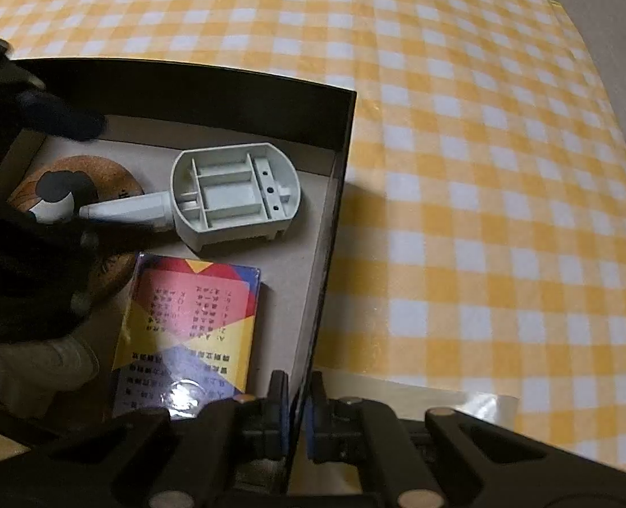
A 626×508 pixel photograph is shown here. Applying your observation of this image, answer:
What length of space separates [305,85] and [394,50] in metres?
0.158

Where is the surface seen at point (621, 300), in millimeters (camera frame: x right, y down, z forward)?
(217, 30, 238)

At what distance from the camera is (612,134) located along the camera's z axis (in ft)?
1.036

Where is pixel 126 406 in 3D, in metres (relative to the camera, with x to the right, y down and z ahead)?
(-0.080, 0.065, 0.161)

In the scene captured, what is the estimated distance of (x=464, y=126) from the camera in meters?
0.280

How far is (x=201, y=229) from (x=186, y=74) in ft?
0.256

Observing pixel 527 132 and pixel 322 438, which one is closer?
pixel 322 438

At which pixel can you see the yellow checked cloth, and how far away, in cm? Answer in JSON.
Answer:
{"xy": [462, 137], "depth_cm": 27.5}

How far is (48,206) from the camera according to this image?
0.208 metres

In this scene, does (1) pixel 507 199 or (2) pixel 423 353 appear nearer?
(2) pixel 423 353

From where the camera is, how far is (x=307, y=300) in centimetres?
21.0

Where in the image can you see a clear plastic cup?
(45, 365)

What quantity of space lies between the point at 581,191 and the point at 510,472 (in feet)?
0.941

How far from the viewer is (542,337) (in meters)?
0.221

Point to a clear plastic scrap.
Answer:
(479, 405)

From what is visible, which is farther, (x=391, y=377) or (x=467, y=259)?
(x=467, y=259)

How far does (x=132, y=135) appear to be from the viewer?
0.232 meters

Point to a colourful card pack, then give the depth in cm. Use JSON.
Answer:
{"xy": [194, 319], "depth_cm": 18.1}

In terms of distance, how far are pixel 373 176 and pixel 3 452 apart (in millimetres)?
261

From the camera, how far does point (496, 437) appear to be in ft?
0.247

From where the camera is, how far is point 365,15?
31.8 centimetres
